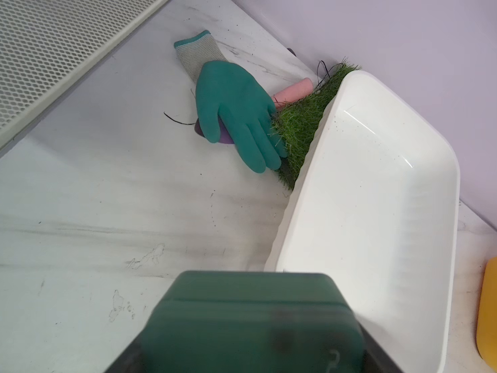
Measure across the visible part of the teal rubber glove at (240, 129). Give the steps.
Actual size ≈ 16.0 cm
Edges: (223, 61), (250, 168)
Size in the image = √((250 − 223)² + (168 − 61)²) = 110 px
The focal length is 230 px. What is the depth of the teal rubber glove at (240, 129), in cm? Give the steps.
Distance = focal length × actual size / size in the image = 230 × 16.0 / 110 = 33.5 cm
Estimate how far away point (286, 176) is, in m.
0.353
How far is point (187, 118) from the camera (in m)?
0.321
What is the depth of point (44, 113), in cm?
26.1
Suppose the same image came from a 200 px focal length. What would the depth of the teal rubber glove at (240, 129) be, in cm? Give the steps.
Distance = focal length × actual size / size in the image = 200 × 16.0 / 110 = 29.1 cm
